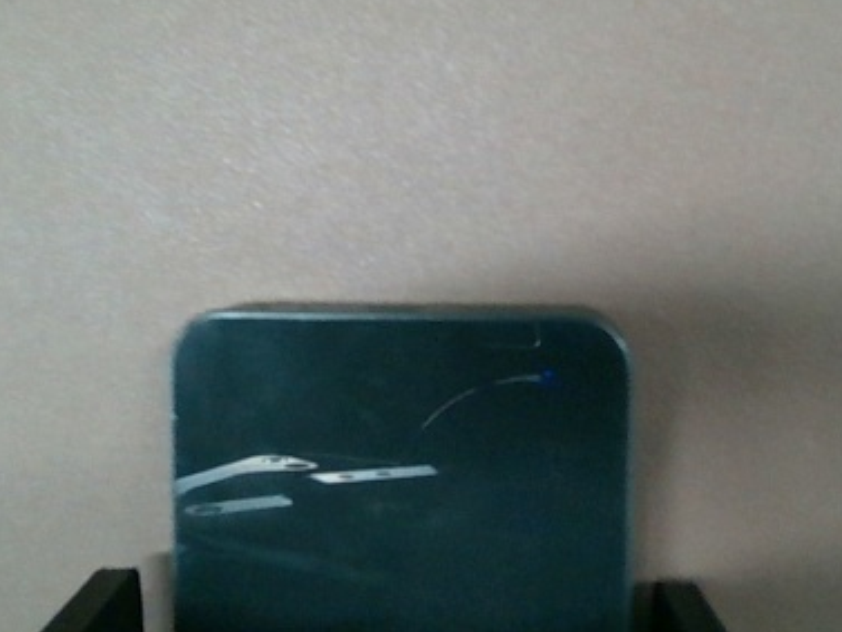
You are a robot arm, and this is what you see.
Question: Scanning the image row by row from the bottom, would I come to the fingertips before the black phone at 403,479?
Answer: Yes

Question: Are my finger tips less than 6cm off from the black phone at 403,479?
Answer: Yes

